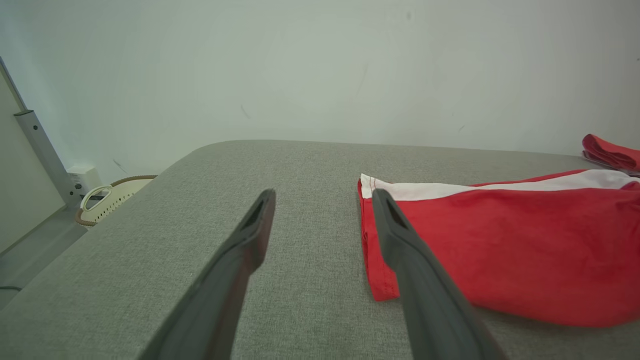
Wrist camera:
Let me know the depth of the surface at <132, 183>. (Unit: centimeters) Use a full sentence.

The camera is separated from the surface at <132, 183> by 71 centimetres.

How far is the surface at <419, 211> to the surface at <491, 240> (centimeters)? Use a full sentence.

As the crow flies, the surface at <419, 211> to the surface at <491, 240> is 6 centimetres.

please estimate depth for the surface at <210, 166>
(Unit: centimeters) Use a full sentence.

Relative to the camera, the surface at <210, 166> sits at a depth of 39 centimetres.

how far the surface at <210, 166> from the surface at <132, 183>
(Unit: centimeters) Use a full sentence.

Going straight from the surface at <210, 166> to the surface at <132, 183> covers 50 centimetres.

closer one? the surface at <491, 240> / the surface at <202, 181>
Use a full sentence.

Of the two, the surface at <491, 240> and the surface at <202, 181>, the one nearest the camera is the surface at <491, 240>.

From this vantage point, how far off is the surface at <419, 211> (centimeters)? Use a full sentence.

The camera is separated from the surface at <419, 211> by 24 centimetres.

What's the distance from my viewpoint to the surface at <312, 252> (centimeters)? Use a full sentence.

The estimated depth of the surface at <312, 252> from the camera is 23 centimetres.

